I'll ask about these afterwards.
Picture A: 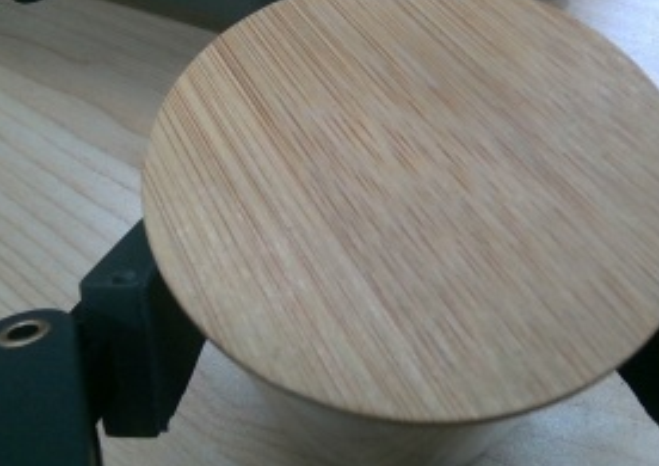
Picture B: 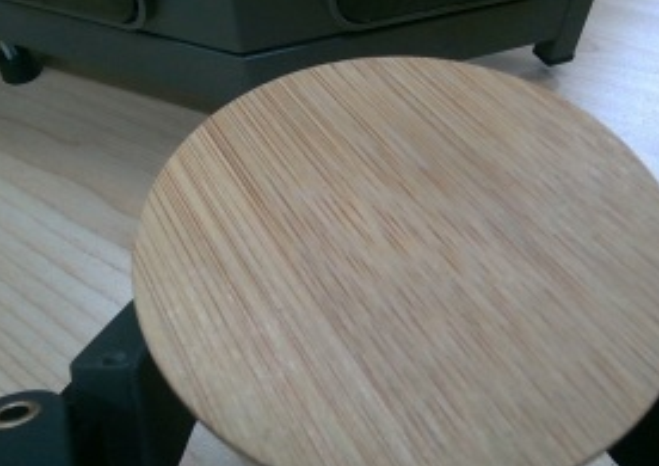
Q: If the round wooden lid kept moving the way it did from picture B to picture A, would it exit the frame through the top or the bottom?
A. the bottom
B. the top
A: B. the top
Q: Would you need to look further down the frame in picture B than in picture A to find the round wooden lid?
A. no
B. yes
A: B. yes
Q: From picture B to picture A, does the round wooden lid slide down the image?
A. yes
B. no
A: B. no
